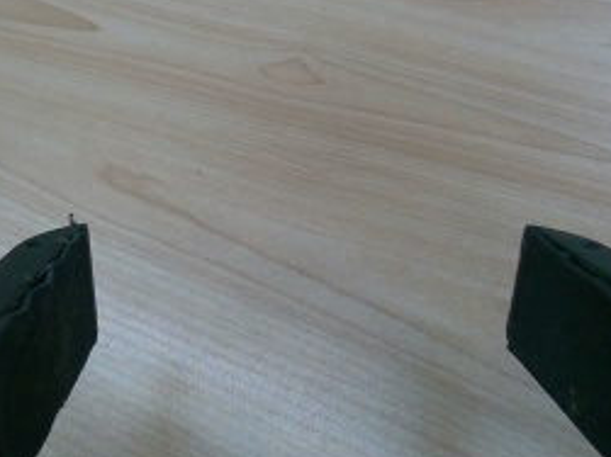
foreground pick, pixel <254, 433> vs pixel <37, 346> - pixel <37, 346>
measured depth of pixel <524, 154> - 0.164m
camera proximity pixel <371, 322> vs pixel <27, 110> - pixel <371, 322>
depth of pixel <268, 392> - 0.128m
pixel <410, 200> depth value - 0.155m
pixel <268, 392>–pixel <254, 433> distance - 0.010m
